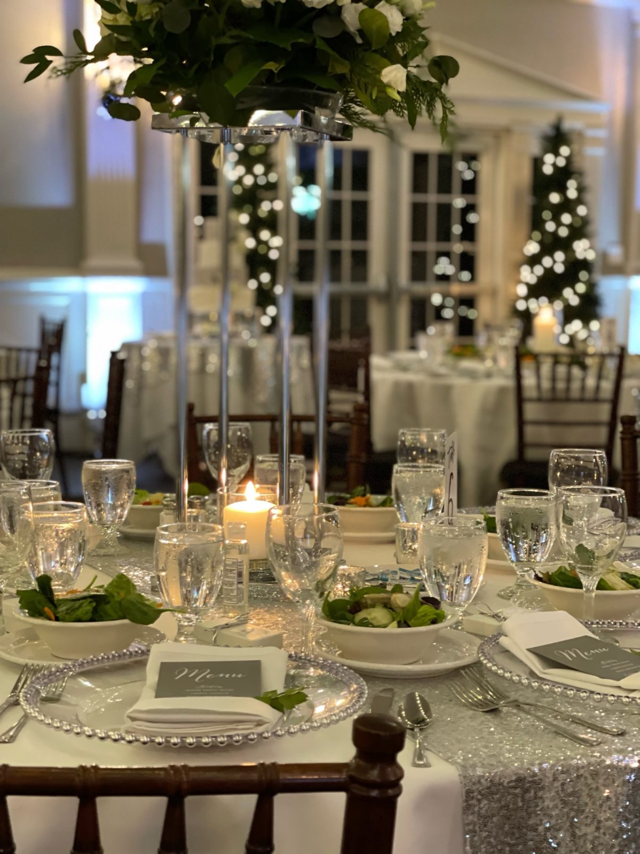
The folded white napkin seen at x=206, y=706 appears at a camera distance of 1.61m.
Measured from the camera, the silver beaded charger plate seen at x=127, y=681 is 1.75m away.
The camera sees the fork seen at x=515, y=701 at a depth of 1.74m.
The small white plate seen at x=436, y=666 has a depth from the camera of 1.80m.
